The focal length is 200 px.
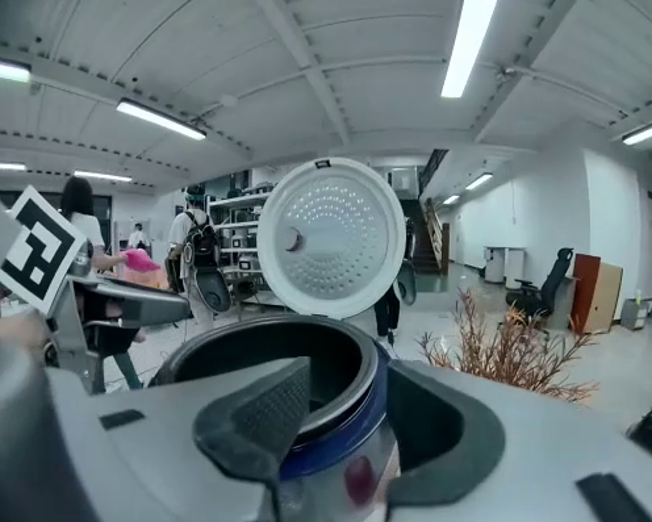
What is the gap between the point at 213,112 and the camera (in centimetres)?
217.0

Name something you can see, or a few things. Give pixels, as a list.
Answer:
- pot [258,351]

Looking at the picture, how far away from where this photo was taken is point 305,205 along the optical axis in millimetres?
346

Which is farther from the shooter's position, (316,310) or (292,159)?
(292,159)

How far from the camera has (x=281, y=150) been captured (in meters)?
3.267

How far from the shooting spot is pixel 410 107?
2083 millimetres

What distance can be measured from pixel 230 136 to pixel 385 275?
3702 mm

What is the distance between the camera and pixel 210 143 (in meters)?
2.717

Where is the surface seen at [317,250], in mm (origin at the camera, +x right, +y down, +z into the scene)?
(-15, -18, 339)

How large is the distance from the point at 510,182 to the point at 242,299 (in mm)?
5355

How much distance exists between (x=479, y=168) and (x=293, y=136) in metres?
3.972

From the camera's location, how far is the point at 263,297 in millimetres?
3229

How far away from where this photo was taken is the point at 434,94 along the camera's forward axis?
1.736m

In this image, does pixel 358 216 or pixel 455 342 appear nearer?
pixel 358 216

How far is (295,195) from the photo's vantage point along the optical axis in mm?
351

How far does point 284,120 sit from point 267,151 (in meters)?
0.951

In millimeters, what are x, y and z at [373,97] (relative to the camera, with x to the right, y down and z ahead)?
(540, -2016, 2005)

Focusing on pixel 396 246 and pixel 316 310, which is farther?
pixel 316 310
